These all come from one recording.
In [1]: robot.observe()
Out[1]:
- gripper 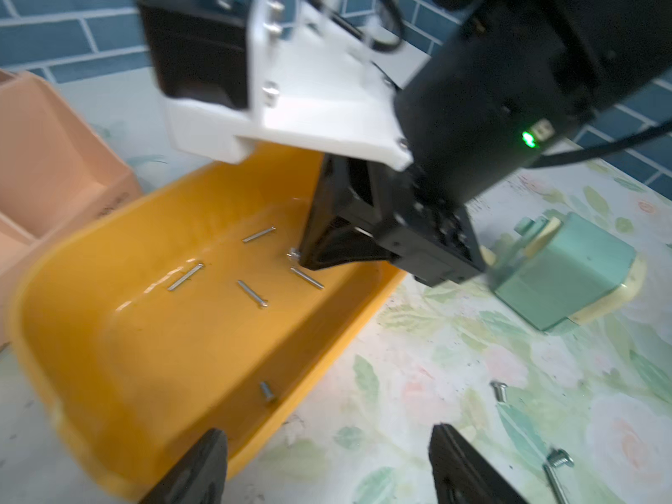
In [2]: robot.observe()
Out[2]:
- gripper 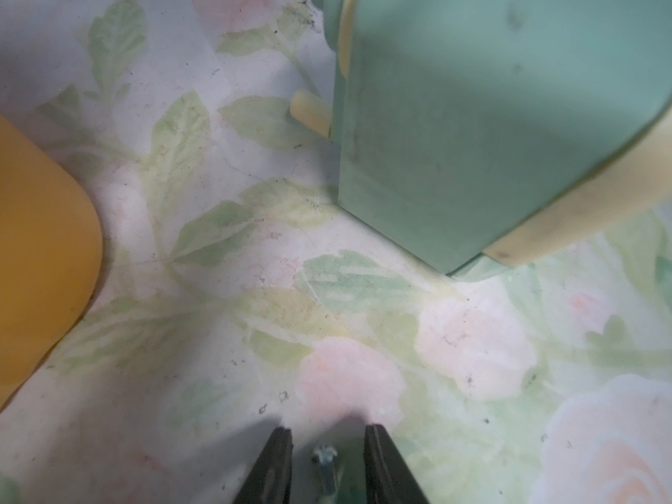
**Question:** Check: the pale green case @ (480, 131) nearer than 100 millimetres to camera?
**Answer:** yes

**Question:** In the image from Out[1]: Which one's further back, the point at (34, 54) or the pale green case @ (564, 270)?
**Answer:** the point at (34, 54)

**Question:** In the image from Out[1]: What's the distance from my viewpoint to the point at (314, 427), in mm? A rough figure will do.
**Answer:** 189 millimetres

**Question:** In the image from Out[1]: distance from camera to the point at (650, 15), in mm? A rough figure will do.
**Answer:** 69 millimetres

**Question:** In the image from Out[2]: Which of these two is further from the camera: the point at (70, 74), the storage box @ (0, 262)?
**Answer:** the point at (70, 74)

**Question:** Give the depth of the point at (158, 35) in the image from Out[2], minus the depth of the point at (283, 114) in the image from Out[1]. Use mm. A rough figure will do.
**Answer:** 47 millimetres

